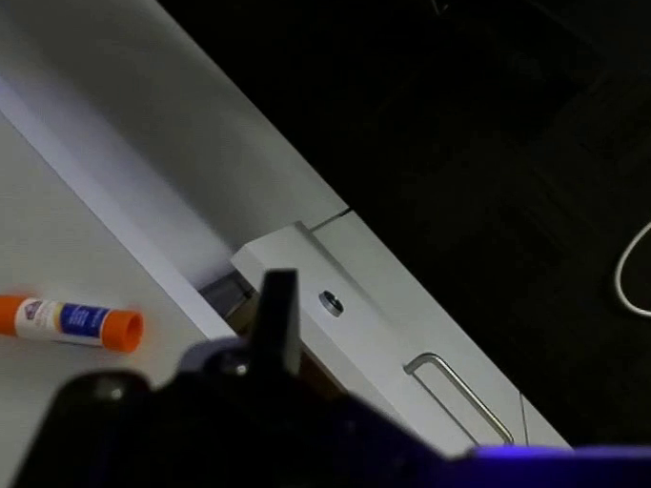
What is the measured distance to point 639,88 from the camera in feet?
3.899

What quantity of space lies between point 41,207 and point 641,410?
116.5 cm

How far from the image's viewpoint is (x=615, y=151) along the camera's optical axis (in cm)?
121.6

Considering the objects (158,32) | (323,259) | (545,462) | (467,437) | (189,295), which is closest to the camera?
(545,462)

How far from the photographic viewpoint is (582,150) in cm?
122.8

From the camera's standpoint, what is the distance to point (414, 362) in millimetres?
597

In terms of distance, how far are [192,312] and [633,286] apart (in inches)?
39.31

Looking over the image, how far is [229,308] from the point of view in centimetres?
56.1

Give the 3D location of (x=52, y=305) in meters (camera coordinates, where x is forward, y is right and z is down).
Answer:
(0.484, -0.184, 0.041)

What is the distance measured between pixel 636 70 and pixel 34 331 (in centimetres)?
107.8

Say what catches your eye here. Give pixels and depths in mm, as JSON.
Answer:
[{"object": "drawer", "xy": [348, 330], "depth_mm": 568}, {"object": "handle", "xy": [466, 393], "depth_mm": 599}]

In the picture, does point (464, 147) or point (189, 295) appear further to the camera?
point (464, 147)

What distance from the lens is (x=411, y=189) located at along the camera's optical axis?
4.285 feet

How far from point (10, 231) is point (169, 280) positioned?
0.389ft

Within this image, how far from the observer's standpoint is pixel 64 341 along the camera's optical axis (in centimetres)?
48.3

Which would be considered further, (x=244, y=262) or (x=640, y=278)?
(x=640, y=278)

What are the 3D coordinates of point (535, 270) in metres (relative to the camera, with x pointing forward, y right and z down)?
(1.284, 0.389, 0.048)

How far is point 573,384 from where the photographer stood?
1306mm
